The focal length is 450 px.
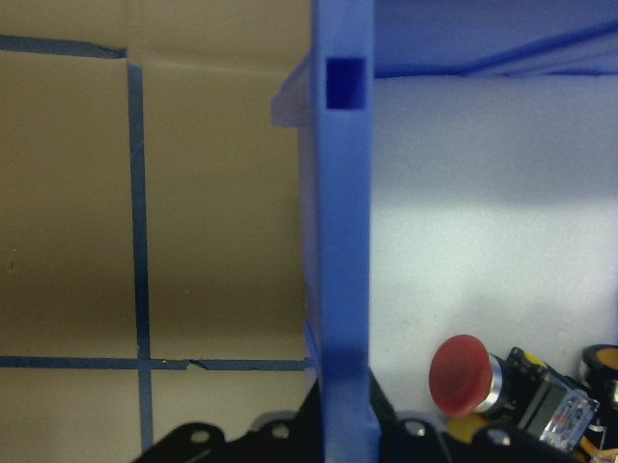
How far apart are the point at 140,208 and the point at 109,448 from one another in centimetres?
21.3

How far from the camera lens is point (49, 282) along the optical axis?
1.124ft

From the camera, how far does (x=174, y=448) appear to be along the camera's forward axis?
104 millimetres

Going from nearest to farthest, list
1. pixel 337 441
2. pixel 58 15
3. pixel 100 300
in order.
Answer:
pixel 337 441 < pixel 58 15 < pixel 100 300

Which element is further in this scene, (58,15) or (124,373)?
(124,373)

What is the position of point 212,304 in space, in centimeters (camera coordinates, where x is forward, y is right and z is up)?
(35.9, -8.0, -5.9)

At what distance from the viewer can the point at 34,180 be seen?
0.32 m

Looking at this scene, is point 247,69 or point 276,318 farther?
point 276,318

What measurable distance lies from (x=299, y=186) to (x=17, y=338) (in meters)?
0.25

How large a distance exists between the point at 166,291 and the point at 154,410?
0.11 m

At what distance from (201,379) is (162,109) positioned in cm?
21.9

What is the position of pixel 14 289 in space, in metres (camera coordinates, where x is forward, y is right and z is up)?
(0.342, -0.230, -0.045)

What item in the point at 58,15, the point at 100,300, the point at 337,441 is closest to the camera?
the point at 337,441

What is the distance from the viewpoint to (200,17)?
0.31 metres

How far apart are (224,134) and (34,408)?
27.5cm

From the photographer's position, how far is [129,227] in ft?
1.11

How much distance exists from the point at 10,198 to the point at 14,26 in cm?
11.9

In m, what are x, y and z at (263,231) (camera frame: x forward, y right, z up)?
(0.348, -0.039, 0.000)

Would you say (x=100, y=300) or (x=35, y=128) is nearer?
(x=35, y=128)

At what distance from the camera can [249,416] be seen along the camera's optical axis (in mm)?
386

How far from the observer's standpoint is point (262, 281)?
35.8 centimetres

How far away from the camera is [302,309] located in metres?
0.37

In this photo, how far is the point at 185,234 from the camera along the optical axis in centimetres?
34.3
